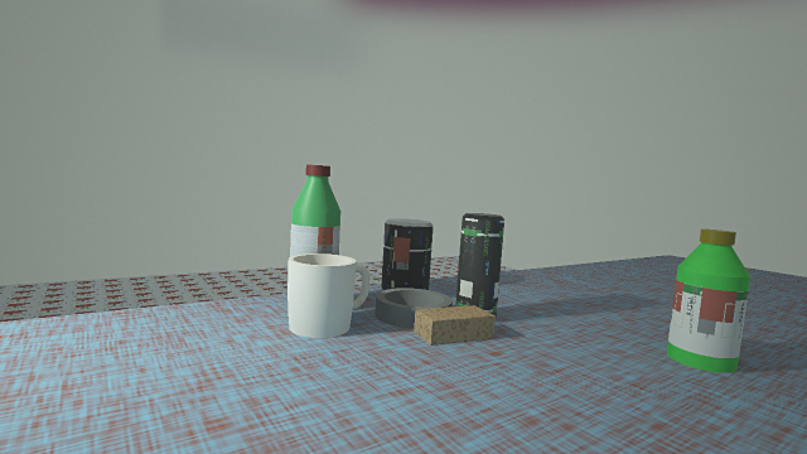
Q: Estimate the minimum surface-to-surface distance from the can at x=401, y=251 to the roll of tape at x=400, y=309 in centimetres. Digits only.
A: 4
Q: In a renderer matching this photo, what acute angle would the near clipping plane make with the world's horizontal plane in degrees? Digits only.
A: 84
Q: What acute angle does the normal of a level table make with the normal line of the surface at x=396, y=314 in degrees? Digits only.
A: 90
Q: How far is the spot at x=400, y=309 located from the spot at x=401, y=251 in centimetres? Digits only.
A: 14
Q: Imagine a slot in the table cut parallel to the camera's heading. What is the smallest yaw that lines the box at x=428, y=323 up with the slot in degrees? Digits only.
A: 66
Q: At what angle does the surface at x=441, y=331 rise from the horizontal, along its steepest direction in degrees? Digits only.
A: 90
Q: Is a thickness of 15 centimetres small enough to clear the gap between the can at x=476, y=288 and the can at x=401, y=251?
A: No
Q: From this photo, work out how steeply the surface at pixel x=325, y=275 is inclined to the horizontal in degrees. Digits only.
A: 90
